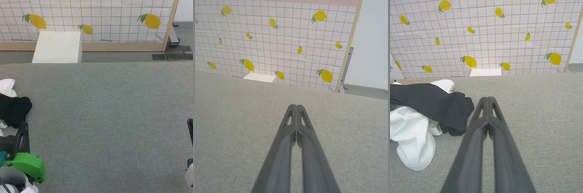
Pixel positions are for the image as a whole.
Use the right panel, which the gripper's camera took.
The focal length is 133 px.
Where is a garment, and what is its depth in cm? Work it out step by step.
Position in the image: (416, 117)
Endpoints: (398, 107), (431, 160)
Size in pixels = sqrt((431 - 398)**2 + (160 - 107)**2) = 62 px
True size ~ 11.0 cm
Depth = focal length * true size / size in pixels = 133 * 11.0 / 62 = 23.6 cm
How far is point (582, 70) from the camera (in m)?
1.158
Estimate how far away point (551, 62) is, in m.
0.936
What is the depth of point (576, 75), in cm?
42.4
